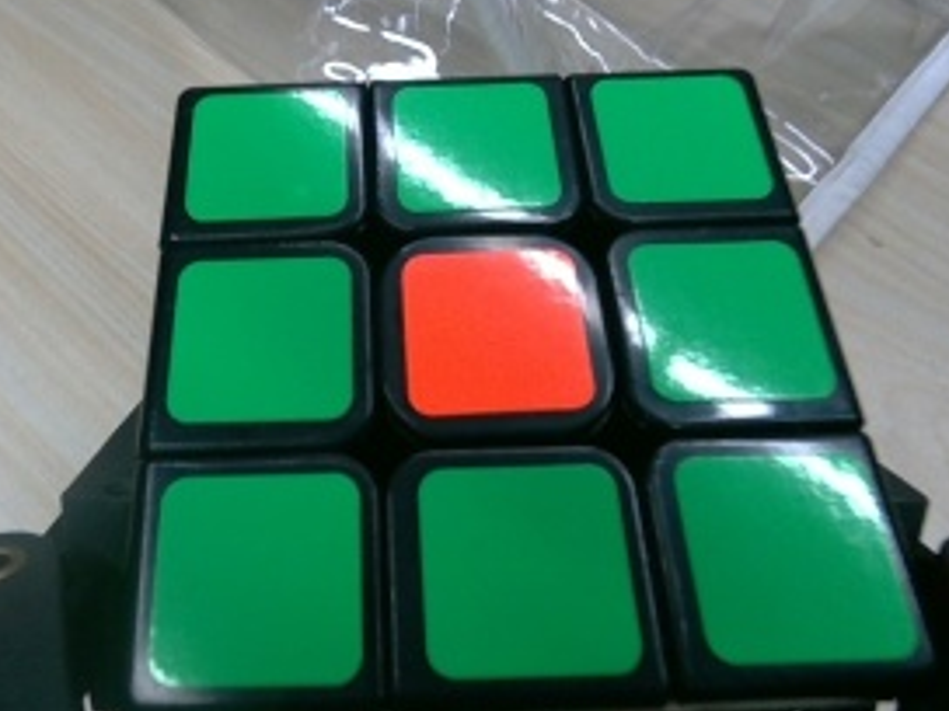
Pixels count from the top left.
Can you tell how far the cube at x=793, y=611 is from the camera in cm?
6.0
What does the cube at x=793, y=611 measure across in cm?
1.9
